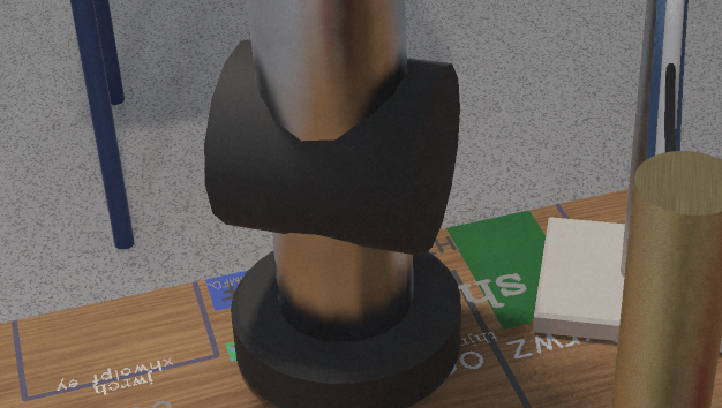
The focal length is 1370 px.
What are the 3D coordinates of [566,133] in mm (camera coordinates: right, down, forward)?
(317, -109, 2105)

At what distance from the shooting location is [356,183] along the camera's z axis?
632 mm

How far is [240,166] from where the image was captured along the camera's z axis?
25.47 inches

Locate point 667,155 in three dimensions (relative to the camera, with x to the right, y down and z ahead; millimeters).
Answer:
(74, -12, 332)

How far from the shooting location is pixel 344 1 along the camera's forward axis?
1.927 ft

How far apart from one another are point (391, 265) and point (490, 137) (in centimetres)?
142.7

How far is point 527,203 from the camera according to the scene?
6.452 ft

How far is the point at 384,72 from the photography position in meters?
0.622

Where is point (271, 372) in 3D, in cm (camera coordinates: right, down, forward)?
(-4.6, 8.6, 70.5)

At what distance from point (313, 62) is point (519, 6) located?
1869mm

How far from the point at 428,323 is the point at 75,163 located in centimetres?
145.2

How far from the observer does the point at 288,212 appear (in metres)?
0.654

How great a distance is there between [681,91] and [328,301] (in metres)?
0.226

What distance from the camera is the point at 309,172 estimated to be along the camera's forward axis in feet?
2.091

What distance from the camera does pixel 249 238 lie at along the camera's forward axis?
6.320 feet

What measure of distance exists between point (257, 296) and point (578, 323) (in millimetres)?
175

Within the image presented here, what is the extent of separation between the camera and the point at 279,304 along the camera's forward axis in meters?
0.736
